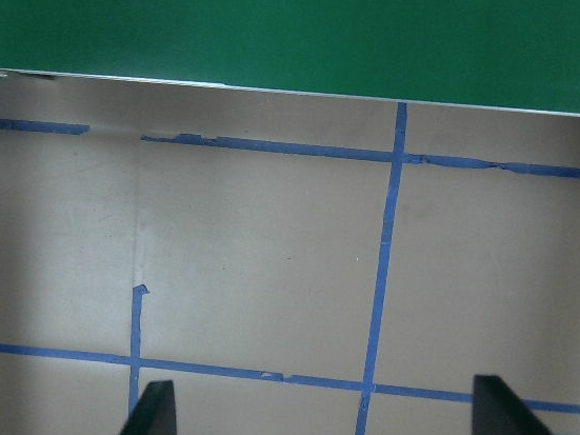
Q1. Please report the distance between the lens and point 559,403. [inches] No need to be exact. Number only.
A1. 20

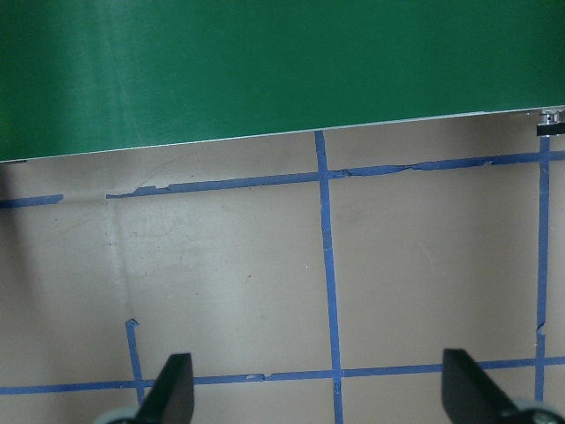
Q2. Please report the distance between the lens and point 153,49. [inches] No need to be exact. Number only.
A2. 15

